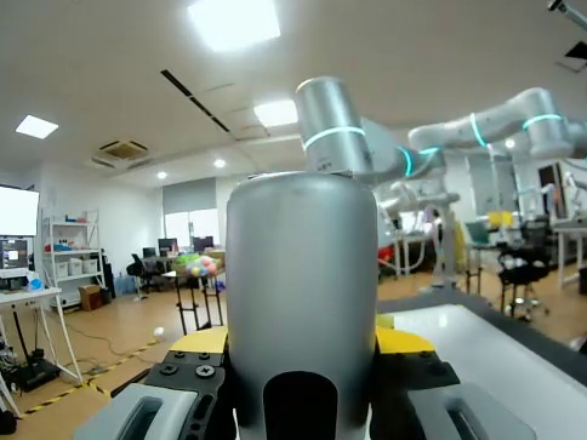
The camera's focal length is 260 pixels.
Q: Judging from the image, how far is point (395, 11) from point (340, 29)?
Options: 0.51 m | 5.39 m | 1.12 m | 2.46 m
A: 0.51 m
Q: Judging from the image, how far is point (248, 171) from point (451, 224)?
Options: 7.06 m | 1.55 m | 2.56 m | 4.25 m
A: 4.25 m
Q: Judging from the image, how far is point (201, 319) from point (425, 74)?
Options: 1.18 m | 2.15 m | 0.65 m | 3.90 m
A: 3.90 m
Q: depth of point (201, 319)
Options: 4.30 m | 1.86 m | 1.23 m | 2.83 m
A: 2.83 m
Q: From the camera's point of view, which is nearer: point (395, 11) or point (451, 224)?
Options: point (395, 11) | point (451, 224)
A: point (395, 11)
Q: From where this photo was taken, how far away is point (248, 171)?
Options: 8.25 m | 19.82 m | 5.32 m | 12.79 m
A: 5.32 m
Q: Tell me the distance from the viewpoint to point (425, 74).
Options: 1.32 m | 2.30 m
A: 2.30 m
